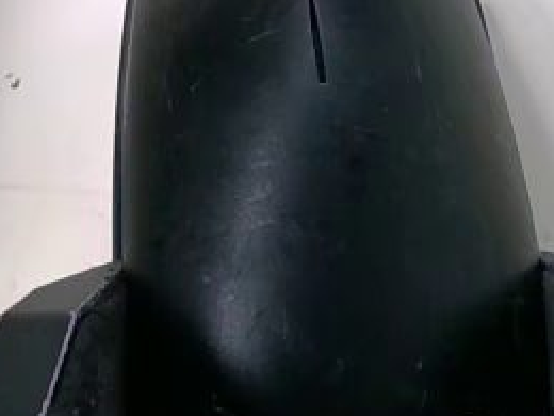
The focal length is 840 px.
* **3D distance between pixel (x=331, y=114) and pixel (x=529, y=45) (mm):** 74
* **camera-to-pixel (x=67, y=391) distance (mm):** 68
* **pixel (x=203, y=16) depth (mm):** 103
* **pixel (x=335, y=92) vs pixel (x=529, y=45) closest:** pixel (x=335, y=92)
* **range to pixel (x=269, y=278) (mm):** 85
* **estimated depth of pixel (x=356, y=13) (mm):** 99
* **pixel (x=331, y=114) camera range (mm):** 92
